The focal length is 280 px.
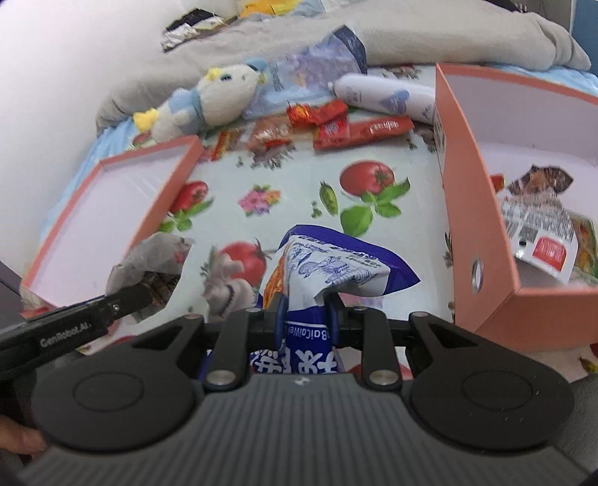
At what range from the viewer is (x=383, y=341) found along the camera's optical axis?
7.2 cm

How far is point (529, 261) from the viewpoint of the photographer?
0.183m

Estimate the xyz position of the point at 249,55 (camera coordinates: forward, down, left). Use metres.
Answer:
(0.557, -0.417, 0.130)

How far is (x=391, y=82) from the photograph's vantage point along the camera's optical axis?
37.7 cm

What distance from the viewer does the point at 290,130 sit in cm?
42.3

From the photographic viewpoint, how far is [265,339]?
0.289ft

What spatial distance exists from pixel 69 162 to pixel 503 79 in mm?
1500

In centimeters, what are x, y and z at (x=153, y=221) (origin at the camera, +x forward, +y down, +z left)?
(34.6, -1.3, 20.9)

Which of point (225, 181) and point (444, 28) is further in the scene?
point (444, 28)

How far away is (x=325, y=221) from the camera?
0.308 meters

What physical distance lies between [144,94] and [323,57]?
53.7cm

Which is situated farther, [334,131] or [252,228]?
[334,131]

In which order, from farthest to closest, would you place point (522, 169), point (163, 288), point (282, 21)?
point (282, 21) → point (522, 169) → point (163, 288)

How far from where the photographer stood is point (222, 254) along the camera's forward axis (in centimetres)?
30.8

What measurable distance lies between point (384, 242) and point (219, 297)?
0.180 m

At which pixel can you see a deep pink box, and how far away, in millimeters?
[483, 230], 152 millimeters

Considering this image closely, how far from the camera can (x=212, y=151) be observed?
457mm

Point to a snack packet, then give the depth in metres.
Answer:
[542,228], 0.193 metres

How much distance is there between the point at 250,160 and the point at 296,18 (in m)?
0.692
